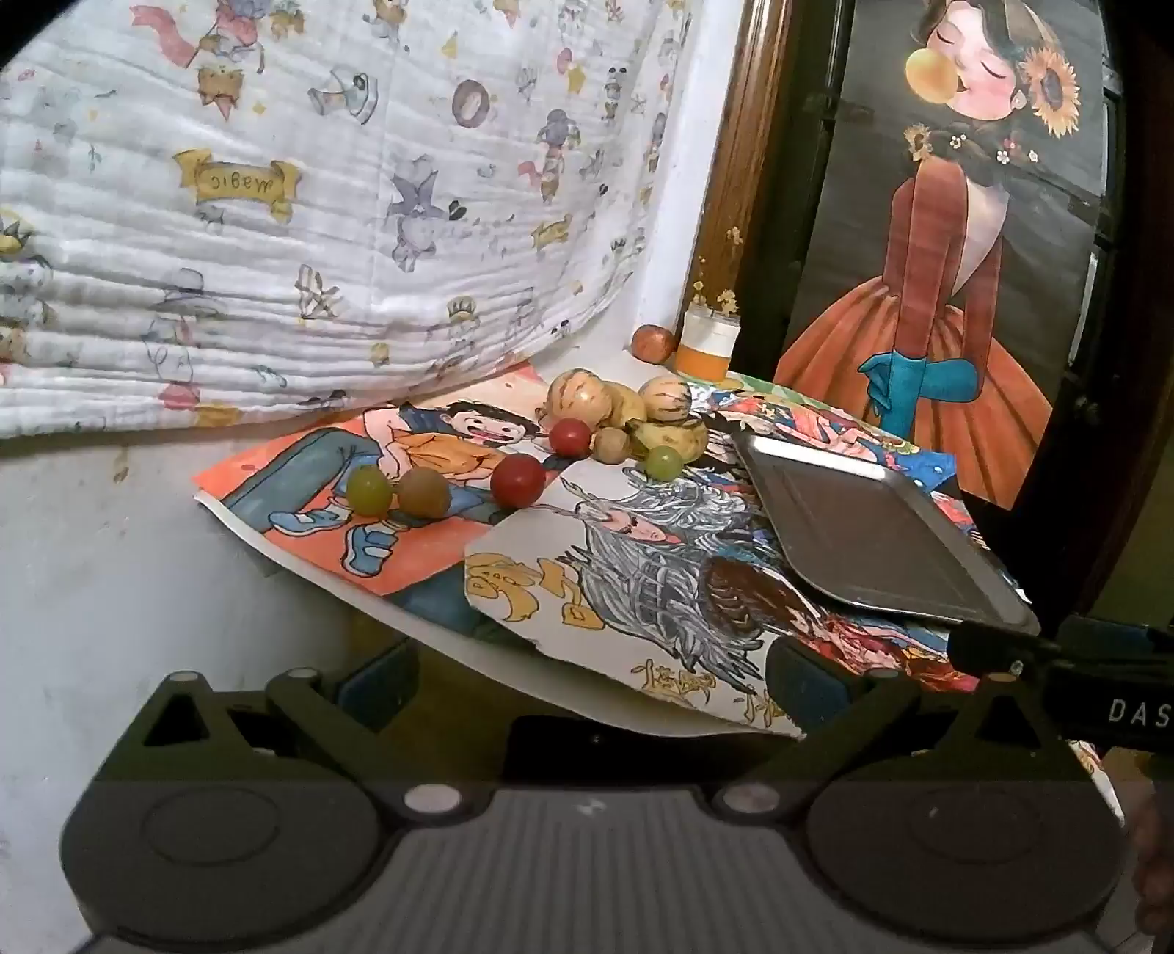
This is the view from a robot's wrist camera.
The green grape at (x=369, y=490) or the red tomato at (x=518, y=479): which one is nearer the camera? the green grape
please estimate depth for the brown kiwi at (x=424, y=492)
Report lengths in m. 0.260 m
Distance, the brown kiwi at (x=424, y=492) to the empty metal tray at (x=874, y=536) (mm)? 326 mm
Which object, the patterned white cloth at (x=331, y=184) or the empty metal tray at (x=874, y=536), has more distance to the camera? the empty metal tray
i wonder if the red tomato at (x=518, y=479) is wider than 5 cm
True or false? false
